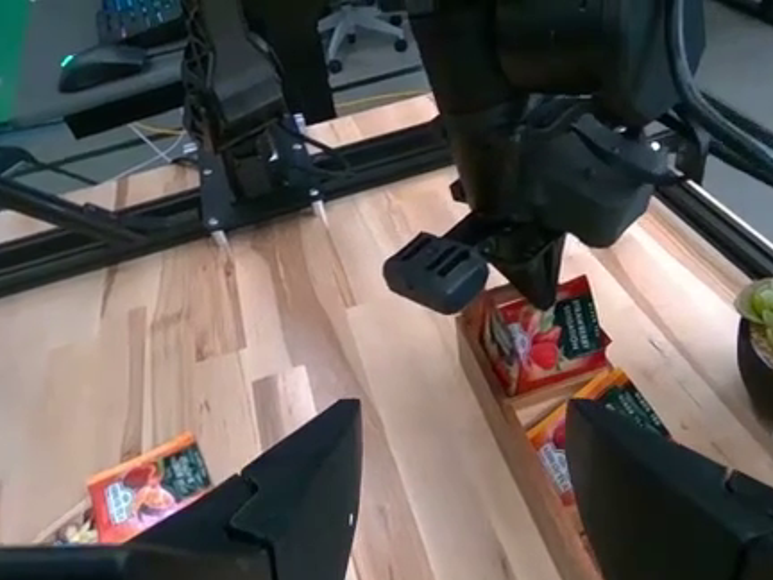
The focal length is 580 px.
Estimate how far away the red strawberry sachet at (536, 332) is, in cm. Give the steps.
Actual span ≈ 7.2 cm
Edges: (485, 350), (595, 313)
Span in pixels = sqrt((595 - 485)^2 + (350 - 313)^2) = 116 px
Depth = focal length * actual span / span in pixels = 580 * 7.2 / 116 = 36.0 cm
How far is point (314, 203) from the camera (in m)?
0.61
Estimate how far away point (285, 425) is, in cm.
42.6
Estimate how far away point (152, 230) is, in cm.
59.4
